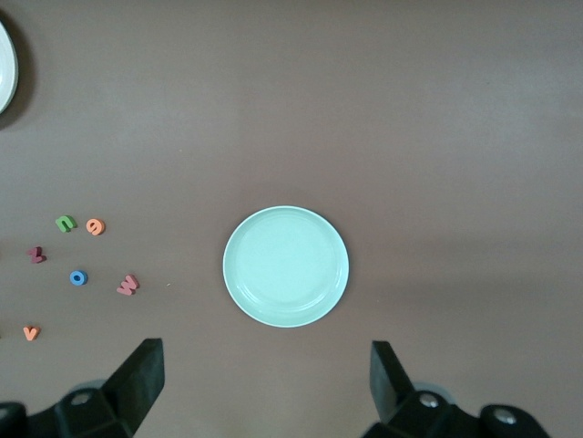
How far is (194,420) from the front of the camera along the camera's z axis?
24.94 inches

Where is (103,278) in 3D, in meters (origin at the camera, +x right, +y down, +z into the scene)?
(-0.324, 0.099, 0.596)

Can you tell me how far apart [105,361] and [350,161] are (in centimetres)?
55.0

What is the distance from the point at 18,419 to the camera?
99 millimetres

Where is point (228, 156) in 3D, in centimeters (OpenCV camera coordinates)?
(-10.3, -10.0, 55.3)

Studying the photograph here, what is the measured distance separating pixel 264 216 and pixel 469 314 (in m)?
0.37

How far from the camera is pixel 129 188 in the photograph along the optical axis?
569 mm

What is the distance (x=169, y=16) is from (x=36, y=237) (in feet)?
1.38

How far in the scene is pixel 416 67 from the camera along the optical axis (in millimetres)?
521

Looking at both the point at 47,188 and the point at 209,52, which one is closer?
the point at 209,52

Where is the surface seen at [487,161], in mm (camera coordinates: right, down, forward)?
(299, -90, 538)

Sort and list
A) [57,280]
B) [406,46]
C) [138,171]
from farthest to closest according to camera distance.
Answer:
[57,280]
[138,171]
[406,46]

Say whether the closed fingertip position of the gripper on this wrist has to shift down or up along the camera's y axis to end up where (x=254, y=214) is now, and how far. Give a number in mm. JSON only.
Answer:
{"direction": "up", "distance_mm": 68}

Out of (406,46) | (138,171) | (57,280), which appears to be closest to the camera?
(406,46)

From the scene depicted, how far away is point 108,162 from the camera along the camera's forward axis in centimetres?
56.3

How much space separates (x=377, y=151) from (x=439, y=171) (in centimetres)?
10.1

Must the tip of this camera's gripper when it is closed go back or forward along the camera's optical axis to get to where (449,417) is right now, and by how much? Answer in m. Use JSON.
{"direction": "back", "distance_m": 0.065}

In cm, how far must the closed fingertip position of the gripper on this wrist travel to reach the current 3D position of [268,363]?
48.4

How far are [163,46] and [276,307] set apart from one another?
1.456 feet

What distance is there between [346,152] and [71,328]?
56.0cm

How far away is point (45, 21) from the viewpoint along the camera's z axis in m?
0.53

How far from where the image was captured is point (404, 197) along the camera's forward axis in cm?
55.3

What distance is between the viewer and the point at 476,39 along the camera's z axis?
51.1 centimetres

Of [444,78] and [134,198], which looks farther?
[134,198]

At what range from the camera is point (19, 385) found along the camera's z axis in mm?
637

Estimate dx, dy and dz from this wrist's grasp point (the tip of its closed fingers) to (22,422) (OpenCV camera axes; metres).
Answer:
(-0.067, -0.002, -0.063)
